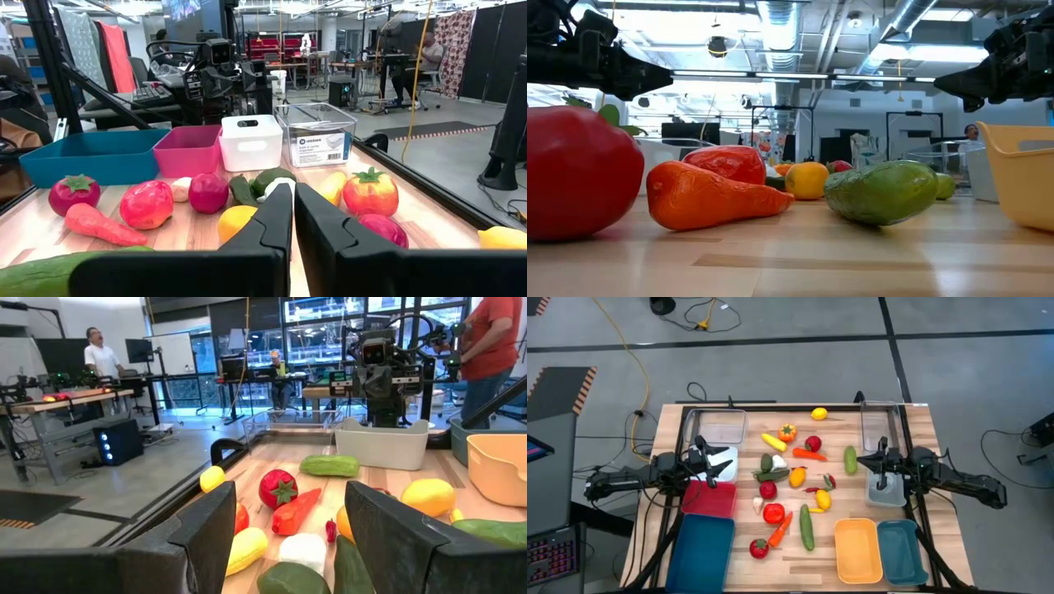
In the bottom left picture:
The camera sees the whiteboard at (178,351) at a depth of 4.430 m.
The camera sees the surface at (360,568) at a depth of 0.283 m.
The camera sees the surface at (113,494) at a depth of 2.474 m.
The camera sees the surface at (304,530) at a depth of 0.397 m.
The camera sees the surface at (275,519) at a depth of 0.383 m.
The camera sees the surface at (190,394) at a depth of 4.870 m.
